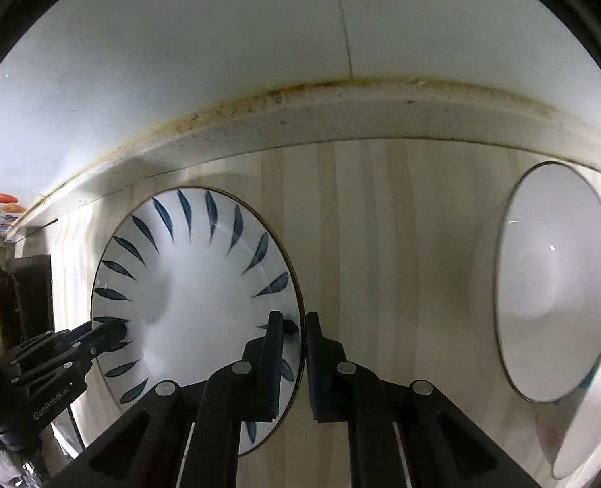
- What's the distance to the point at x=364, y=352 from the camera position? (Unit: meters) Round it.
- Roughly 0.13 m.
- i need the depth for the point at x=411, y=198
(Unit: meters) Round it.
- The depth is 0.14 m.
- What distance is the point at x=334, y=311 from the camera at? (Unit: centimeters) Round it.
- About 14 cm.
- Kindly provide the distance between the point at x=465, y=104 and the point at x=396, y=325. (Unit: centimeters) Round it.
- It comes to 13 cm.
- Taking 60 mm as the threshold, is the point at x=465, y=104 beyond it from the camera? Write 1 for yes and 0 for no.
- 1
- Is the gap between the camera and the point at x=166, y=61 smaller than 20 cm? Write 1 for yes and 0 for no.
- 1
